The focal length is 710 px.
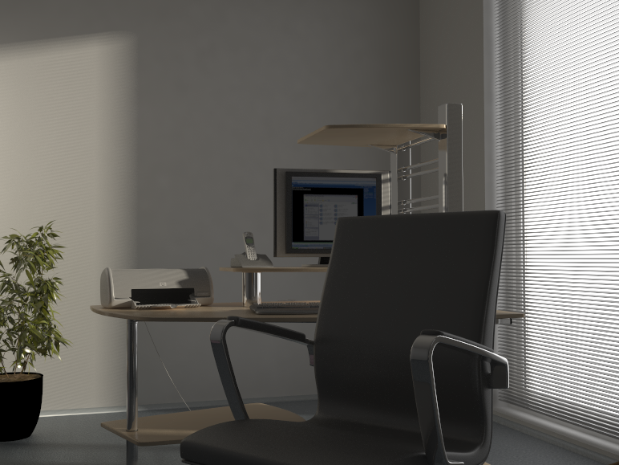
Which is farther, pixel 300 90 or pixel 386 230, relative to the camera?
pixel 300 90

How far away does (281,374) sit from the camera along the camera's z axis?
4.62 metres

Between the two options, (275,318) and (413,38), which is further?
(413,38)

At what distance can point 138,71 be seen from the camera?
4396 millimetres

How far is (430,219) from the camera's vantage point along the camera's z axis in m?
1.86

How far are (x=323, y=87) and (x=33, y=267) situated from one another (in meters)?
2.24

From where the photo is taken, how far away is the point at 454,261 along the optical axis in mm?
1775

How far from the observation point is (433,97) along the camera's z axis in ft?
15.9

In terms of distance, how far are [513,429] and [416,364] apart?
9.20 feet

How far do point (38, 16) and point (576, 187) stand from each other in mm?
3223

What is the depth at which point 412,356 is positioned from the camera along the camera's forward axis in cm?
136

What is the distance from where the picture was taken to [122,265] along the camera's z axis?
14.2 feet

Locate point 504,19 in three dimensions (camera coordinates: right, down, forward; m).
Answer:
(1.13, -1.23, 4.16)

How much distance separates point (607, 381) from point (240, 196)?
2.38m

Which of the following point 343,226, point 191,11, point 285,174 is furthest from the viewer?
point 191,11

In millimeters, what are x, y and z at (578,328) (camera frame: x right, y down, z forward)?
(1389, 498, 3726)

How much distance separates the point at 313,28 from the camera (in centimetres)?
478

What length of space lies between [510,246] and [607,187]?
80 cm

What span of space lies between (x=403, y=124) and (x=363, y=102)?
201cm

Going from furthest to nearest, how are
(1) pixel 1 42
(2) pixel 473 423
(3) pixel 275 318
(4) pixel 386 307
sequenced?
(1) pixel 1 42, (3) pixel 275 318, (4) pixel 386 307, (2) pixel 473 423

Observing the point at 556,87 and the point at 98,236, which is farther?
the point at 98,236

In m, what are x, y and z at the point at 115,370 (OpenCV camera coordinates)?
(-1.18, 0.84, 4.29)

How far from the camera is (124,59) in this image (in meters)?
4.37
